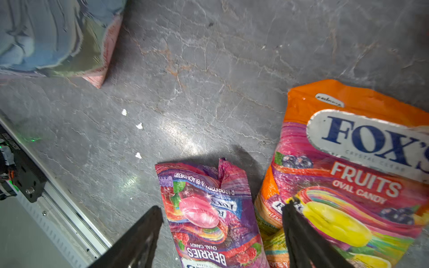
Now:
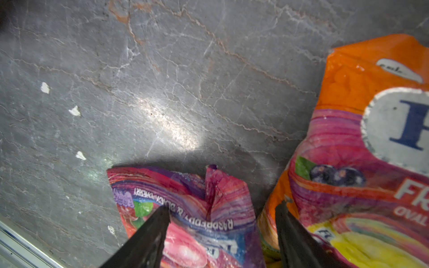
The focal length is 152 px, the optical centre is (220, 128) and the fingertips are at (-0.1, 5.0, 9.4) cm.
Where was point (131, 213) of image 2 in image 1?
[170, 191]
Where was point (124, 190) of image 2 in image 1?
[167, 175]
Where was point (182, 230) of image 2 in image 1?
[203, 199]
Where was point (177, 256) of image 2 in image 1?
[199, 221]
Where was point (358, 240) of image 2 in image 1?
[318, 207]
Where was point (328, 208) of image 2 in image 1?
[295, 184]
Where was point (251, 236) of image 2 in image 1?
[246, 203]
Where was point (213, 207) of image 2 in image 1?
[222, 182]
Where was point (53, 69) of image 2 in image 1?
[131, 101]
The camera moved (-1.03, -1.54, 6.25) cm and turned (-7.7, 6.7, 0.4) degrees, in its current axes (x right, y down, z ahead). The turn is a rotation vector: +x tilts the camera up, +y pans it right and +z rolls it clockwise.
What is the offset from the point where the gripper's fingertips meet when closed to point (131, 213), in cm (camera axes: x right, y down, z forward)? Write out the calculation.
Match in image 1: (170, 191)
Lens distortion: small
Corrected for the turn = (170, 191) rotated by (7.7, -6.7, -0.4) degrees = (153, 171)
Parallax in y = 171 - 213 = -42 px
Pixels from centre = 171 - 128 = 43 px
Depth = (focal length * move down - pixels from centre * move ahead) / parallax = (152 * (-1.54) - 43 * 6.25) / (-42) = (-234.08 - 268.75) / (-42) = -502.83 / (-42) = 12.0 cm
Right of the camera ~ -7.1 cm
Down from the camera ~ 6.3 cm
Offset = (right, down, depth) - fingertips = (-7.1, 6.3, 12.0) - (-0.1, 5.0, 9.4) = (-7.0, 1.3, 2.6) cm
Between the fingers? no
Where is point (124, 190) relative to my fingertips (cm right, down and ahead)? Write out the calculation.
Match in image 1: (167, 175)
Lens distortion: small
Corrected for the turn = (167, 175) rotated by (7.7, -6.7, -0.4) degrees = (149, 156)
Parallax in y = 156 - 190 = -34 px
Pixels from centre = 156 - 128 = 28 px
Depth = (focal length * move down - pixels from centre * move ahead) / parallax = (152 * (-1.54) - 28 * 6.25) / (-34) = (-234.08 - 175) / (-34) = -409.08 / (-34) = 12.0 cm
Right of the camera ~ -7.6 cm
Down from the camera ~ 4.6 cm
Offset = (right, down, depth) - fingertips = (-7.6, 4.6, 12.0) - (-0.1, 5.0, 9.4) = (-7.5, -0.4, 2.6) cm
Between the fingers? no
